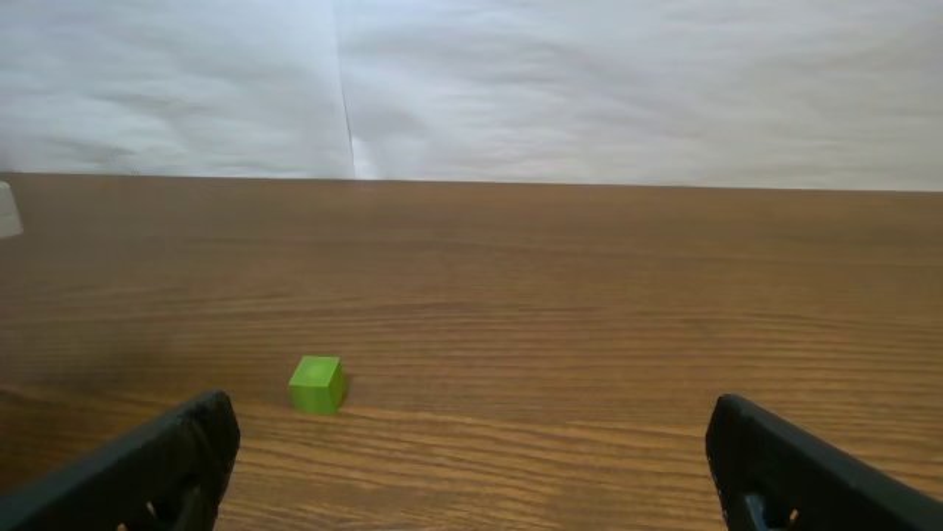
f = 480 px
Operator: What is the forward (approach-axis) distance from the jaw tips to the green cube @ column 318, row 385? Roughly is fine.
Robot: 16 cm.
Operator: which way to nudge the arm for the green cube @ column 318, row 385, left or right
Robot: Left.
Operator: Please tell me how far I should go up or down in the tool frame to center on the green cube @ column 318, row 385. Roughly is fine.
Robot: Down 13 cm.
